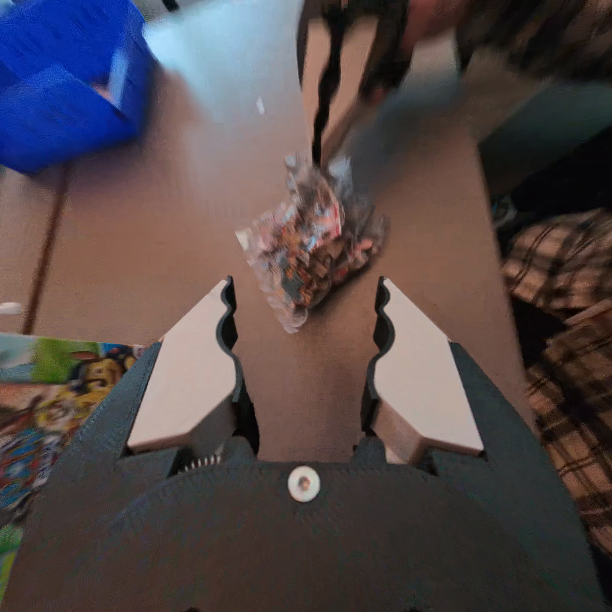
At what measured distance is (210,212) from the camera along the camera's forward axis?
0.326 metres

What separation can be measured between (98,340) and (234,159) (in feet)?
0.957

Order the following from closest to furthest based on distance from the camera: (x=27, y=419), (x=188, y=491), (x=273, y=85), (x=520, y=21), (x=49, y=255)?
(x=188, y=491) → (x=27, y=419) → (x=520, y=21) → (x=273, y=85) → (x=49, y=255)

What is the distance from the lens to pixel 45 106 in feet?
1.118

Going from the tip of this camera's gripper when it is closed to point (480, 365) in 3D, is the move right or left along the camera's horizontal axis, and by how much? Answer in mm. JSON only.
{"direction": "right", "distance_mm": 143}

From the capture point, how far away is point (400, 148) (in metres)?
0.275

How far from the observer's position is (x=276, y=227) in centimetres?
25.9

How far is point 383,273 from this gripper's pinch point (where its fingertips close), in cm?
12.4

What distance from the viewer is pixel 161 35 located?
1.473 ft

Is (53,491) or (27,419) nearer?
(53,491)

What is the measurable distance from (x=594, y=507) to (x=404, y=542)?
0.357 meters

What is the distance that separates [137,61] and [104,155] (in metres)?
0.148

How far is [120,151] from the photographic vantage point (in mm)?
405

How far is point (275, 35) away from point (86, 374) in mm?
499

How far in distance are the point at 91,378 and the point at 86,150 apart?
401mm

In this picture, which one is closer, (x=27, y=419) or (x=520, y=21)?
(x=27, y=419)

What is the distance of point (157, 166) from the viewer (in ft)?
1.225

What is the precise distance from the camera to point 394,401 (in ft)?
0.225

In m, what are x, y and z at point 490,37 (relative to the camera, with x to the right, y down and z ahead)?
(0.165, -0.241, 0.230)

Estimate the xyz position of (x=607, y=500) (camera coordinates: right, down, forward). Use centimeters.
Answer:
(27.8, 17.9, 23.7)

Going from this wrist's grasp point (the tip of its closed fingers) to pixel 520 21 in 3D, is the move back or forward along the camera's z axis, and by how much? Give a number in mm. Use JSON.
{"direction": "forward", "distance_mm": 65}

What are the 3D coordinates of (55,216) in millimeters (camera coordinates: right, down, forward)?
(-400, -142, 410)

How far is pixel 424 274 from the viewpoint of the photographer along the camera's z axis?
0.238 m

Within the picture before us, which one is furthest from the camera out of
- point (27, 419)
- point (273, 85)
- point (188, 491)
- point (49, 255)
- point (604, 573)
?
point (49, 255)

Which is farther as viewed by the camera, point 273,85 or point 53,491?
point 273,85

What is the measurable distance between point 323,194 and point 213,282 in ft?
0.519

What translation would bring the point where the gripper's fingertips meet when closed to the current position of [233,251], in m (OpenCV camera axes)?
(-0.085, -0.049, 0.151)
